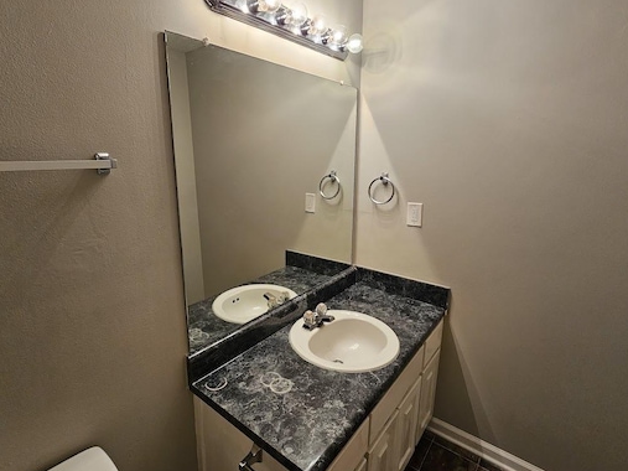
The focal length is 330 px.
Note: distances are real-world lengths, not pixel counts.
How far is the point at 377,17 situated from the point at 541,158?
1.04 metres

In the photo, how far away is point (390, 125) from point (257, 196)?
815 mm

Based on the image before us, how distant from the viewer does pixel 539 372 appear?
1.58m

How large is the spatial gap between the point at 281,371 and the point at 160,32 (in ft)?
3.80

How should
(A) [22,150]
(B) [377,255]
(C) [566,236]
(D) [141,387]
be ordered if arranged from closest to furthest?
(A) [22,150], (D) [141,387], (C) [566,236], (B) [377,255]

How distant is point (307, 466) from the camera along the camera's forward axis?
0.84 metres

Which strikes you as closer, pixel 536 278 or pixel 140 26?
pixel 140 26

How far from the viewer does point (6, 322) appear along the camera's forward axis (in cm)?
71

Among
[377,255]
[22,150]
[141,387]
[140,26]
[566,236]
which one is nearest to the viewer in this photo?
[22,150]

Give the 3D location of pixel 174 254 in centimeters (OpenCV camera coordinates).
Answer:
(-46, 6, 103)

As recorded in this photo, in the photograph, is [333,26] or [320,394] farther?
[333,26]

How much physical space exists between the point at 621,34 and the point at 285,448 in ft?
5.72

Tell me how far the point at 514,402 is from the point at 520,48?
1.59 meters

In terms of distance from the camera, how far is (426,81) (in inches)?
62.3

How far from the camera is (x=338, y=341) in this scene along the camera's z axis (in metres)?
1.56

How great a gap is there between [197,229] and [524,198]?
4.45ft

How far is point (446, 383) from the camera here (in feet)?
6.08

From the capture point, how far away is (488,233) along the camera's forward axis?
157 centimetres

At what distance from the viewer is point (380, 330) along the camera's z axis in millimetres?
1504

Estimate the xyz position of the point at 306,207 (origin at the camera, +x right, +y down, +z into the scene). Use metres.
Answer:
(-0.05, -0.15, 1.72)

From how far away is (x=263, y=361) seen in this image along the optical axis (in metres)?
1.24

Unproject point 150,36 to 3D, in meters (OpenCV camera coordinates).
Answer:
(-0.46, -0.56, 0.88)

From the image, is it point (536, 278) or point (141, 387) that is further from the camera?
point (536, 278)
